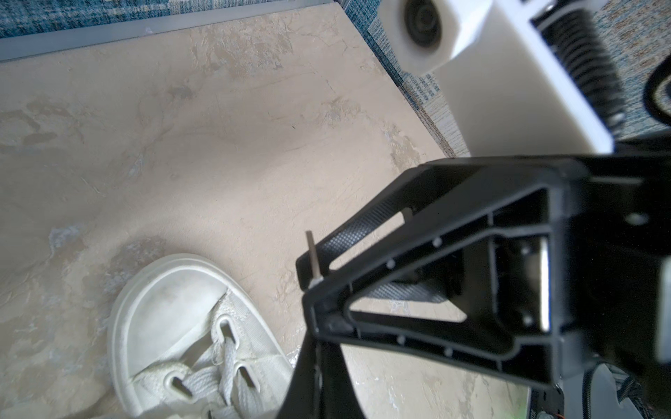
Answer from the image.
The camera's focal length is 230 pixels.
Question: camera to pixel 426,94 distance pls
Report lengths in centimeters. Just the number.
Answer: 50.6

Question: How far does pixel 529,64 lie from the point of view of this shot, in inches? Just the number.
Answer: 2.8

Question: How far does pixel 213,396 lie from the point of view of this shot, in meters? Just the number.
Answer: 0.146

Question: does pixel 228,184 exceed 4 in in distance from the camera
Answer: yes

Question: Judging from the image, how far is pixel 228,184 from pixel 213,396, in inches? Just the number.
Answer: 6.7

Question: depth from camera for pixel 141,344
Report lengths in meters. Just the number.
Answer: 0.147

